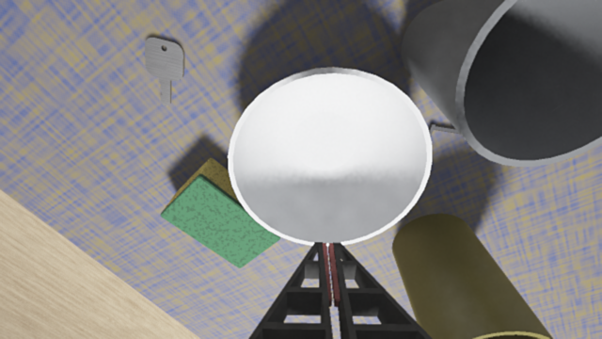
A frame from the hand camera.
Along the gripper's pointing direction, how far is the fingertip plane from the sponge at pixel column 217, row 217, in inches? 3.3 inches
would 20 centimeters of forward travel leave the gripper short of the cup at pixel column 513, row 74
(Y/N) N
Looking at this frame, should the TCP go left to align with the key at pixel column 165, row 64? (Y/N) Y
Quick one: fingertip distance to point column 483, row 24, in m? 0.103 meters
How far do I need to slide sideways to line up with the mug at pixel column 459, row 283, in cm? Right 10.2 centimeters
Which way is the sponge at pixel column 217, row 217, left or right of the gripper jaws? Left
